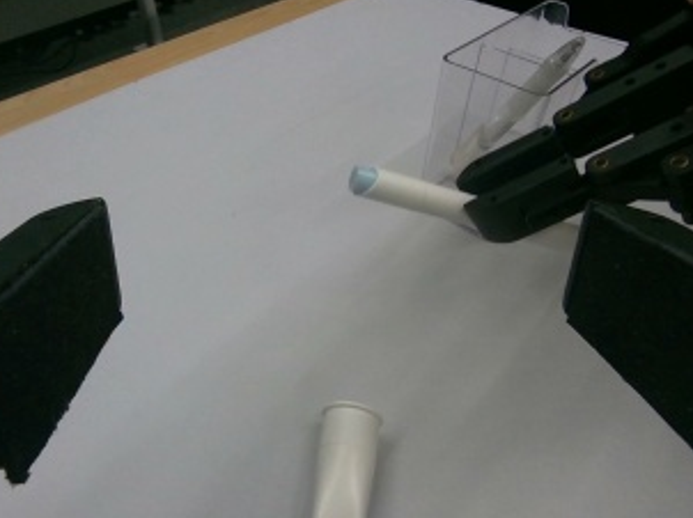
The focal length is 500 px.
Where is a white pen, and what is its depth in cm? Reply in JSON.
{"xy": [556, 65], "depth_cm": 23.2}
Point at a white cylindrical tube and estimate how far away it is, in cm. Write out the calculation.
Pixel: (349, 420)
Endpoints: (320, 458), (374, 464)
Apparent size = sqrt((374 - 320)^2 + (464 - 458)^2) = 54 px
Physical size ≈ 2.2 cm
Depth = focal length * physical size / apparent size = 500 * 2.2 / 54 = 20.4 cm
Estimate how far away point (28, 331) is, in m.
0.065
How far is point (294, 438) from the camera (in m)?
0.228
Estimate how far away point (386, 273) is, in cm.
29.7
